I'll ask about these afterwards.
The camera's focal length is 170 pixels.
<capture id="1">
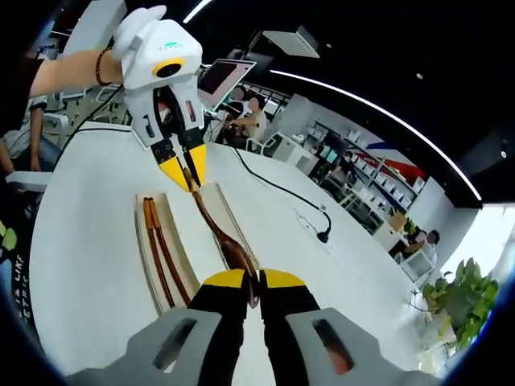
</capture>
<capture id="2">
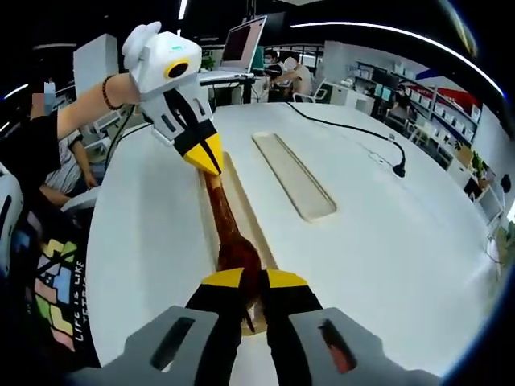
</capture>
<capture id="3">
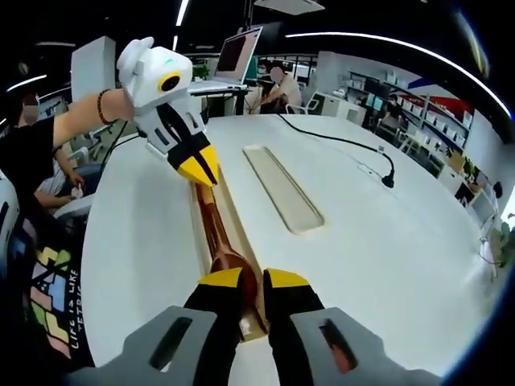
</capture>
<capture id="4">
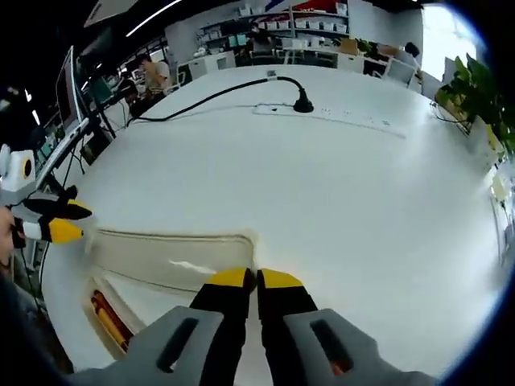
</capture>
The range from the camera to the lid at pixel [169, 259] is 0.131 m.
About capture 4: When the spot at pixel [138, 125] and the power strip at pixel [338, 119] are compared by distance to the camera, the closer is the power strip at pixel [338, 119].
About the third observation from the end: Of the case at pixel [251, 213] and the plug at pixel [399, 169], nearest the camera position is the case.
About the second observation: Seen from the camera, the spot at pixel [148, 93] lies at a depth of 0.127 m.
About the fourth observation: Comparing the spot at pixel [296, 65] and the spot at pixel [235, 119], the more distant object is the spot at pixel [296, 65].
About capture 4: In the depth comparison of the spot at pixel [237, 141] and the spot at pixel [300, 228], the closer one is the spot at pixel [300, 228].
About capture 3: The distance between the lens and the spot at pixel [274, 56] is 4.859 m.
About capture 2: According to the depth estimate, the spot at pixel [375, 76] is 2.245 m from the camera.
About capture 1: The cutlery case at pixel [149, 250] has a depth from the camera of 0.174 m.
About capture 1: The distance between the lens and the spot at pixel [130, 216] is 0.195 m.
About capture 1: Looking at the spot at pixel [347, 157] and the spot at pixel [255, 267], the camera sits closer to the spot at pixel [255, 267].
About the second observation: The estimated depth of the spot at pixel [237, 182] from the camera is 0.237 m.
